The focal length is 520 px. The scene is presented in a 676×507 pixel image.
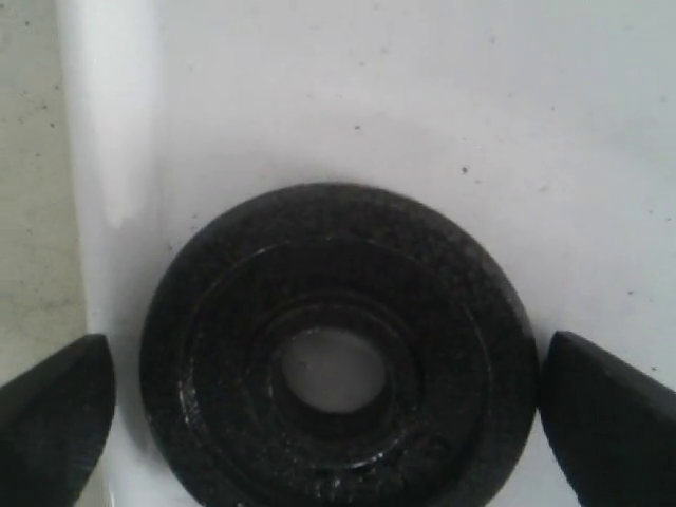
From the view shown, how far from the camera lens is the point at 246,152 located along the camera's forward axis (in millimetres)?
121

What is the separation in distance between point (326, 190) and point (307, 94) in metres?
0.025

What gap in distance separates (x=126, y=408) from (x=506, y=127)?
111 mm

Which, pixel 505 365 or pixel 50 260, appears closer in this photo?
pixel 505 365

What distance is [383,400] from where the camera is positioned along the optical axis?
0.114 meters

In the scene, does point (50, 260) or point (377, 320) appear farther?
point (50, 260)

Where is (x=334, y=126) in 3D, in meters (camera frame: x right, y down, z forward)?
(0.000, -0.024, 0.118)

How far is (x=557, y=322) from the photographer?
0.393ft

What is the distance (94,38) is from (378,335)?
9.0 cm

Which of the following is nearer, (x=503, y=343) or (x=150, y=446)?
(x=503, y=343)

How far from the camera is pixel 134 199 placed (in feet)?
0.403

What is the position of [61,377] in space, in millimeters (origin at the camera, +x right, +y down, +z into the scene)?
(-50, 27, 95)

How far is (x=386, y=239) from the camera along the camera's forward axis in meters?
0.105

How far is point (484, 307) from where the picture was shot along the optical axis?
107mm

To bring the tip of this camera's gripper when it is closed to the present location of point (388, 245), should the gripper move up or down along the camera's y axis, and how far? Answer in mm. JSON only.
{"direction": "up", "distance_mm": 29}

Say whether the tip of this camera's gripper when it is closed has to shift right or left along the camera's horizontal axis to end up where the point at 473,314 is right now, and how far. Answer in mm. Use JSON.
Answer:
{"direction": "right", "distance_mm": 29}

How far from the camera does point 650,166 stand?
11.3cm

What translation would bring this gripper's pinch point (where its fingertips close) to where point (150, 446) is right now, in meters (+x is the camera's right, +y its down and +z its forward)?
(-0.045, 0.021, 0.009)

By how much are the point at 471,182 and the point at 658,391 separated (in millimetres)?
53

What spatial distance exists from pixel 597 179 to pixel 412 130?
0.136ft

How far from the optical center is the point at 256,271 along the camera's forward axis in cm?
10.7

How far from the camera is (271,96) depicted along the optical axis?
0.119 m

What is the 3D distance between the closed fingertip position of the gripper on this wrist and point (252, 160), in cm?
5.2

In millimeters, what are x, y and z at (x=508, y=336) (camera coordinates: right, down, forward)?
(36, 22, 108)
